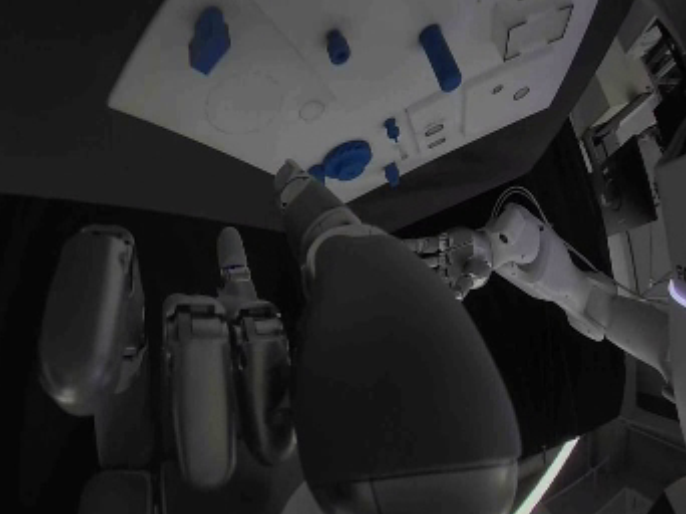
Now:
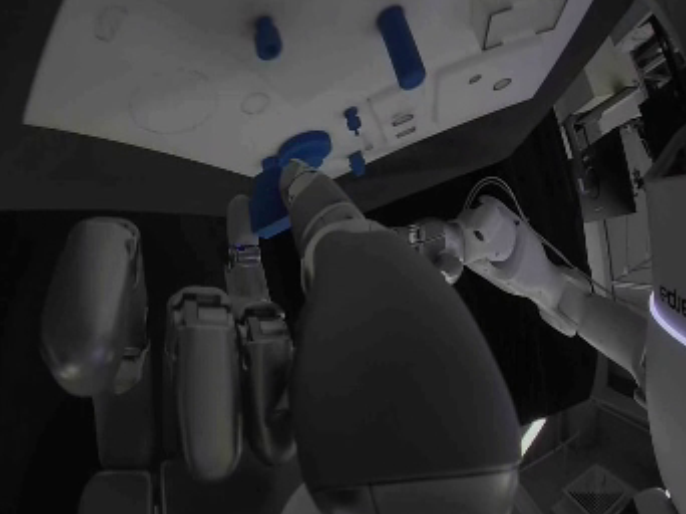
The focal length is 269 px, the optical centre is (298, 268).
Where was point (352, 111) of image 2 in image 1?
[391, 121]
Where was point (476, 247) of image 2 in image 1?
[502, 251]
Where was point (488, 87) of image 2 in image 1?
[509, 97]
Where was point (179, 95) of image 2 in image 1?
[250, 96]
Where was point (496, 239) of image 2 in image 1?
[520, 241]
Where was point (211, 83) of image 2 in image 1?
[279, 87]
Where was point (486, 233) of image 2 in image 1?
[510, 236]
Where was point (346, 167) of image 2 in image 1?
[382, 178]
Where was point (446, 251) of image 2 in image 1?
[474, 257]
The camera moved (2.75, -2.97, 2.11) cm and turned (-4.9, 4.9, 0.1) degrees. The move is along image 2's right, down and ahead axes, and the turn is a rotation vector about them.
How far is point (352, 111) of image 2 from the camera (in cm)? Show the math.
Same point in image 1: (391, 121)
Lens distortion: too large to triangulate
Depth by eye ≈ 24.2 cm
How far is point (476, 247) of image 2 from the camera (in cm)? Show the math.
Same point in image 1: (502, 251)
Lens distortion: too large to triangulate
Depth by eye ≈ 40.3 cm
